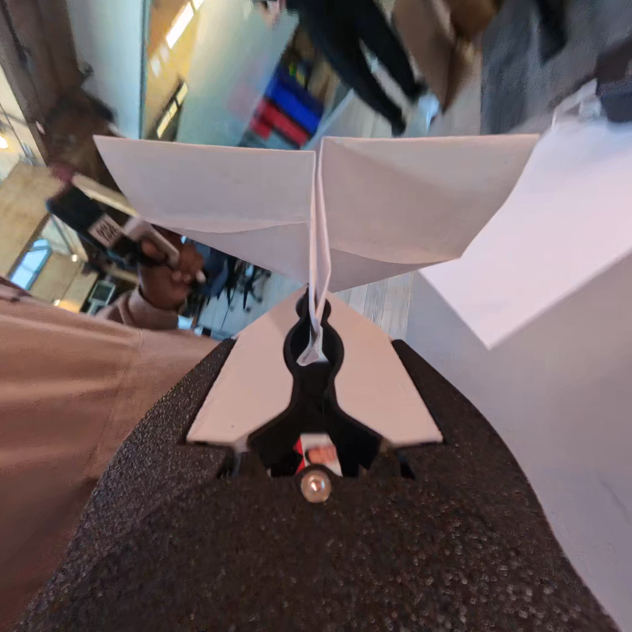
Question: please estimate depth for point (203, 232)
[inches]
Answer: approx. 4.8 inches

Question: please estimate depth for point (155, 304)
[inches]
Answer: approx. 15.6 inches

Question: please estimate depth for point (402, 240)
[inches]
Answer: approx. 4.9 inches

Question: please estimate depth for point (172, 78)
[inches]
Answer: approx. 148.1 inches

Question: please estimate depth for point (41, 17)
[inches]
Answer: approx. 127.9 inches

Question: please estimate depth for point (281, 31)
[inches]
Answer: approx. 118.7 inches

